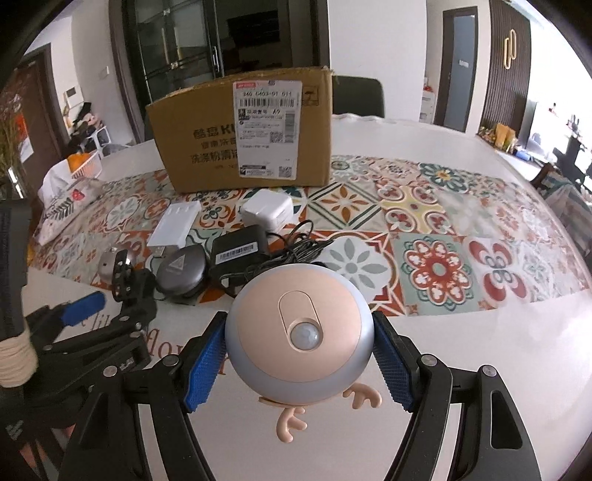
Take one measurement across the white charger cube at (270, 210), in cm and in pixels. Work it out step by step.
Physical size: about 5.4 cm
Edges: (243, 204), (292, 215)
Size in pixels = sqrt((292 - 243)^2 + (215 - 204)^2) = 50 px
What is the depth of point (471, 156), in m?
0.390
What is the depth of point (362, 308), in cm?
9.6
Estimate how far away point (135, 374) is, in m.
0.063
